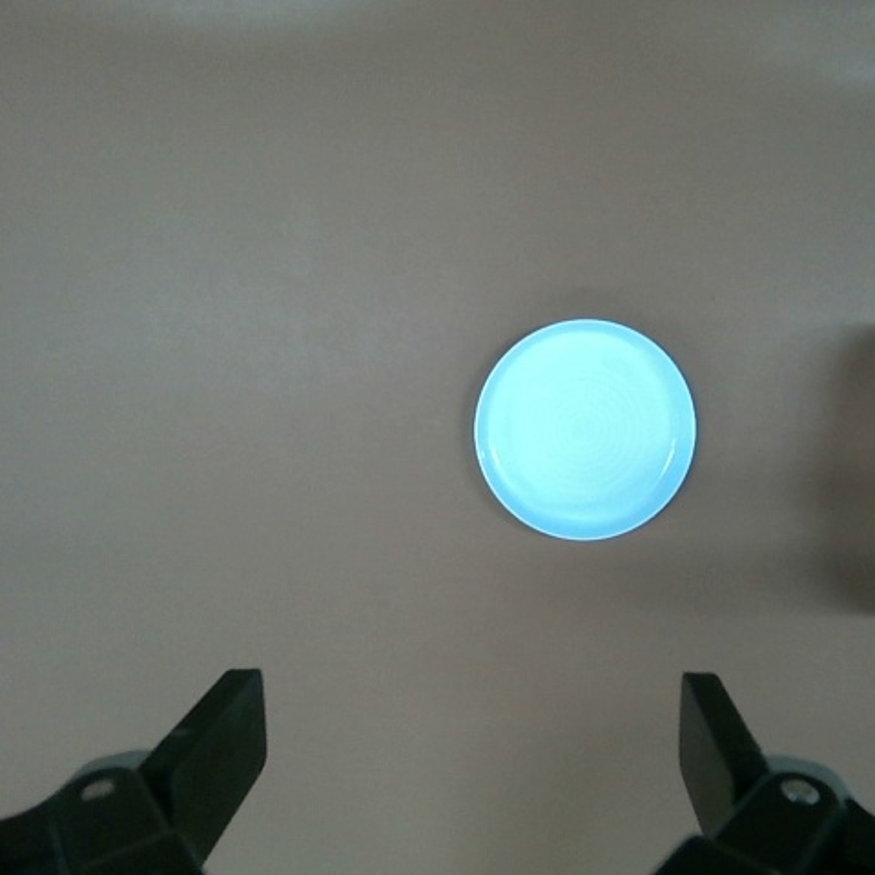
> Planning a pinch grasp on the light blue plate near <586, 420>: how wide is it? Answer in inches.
Around 7 in, I'd say.
